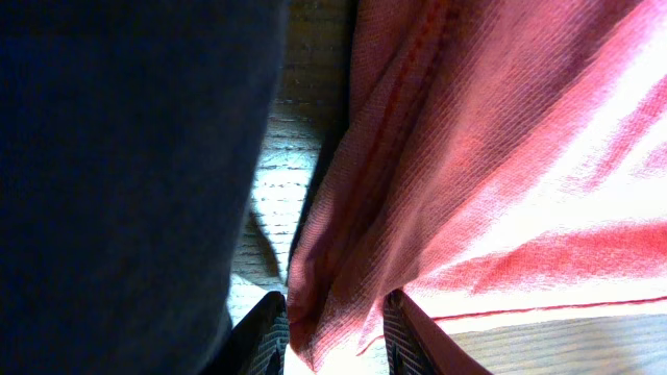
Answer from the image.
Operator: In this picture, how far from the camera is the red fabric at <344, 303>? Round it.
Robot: About 4 in.
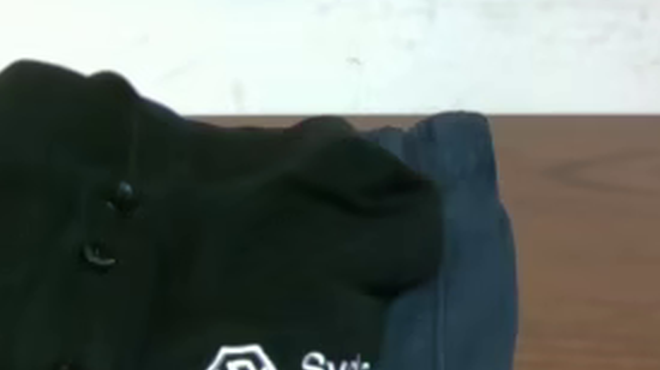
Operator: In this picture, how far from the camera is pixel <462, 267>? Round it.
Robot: About 12 in.
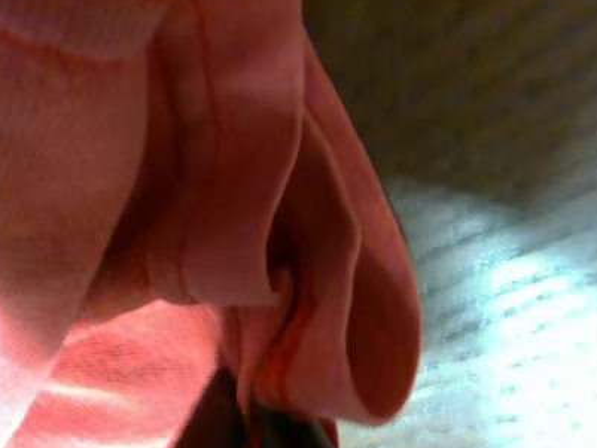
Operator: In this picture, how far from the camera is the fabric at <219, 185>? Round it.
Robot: About 3 in.
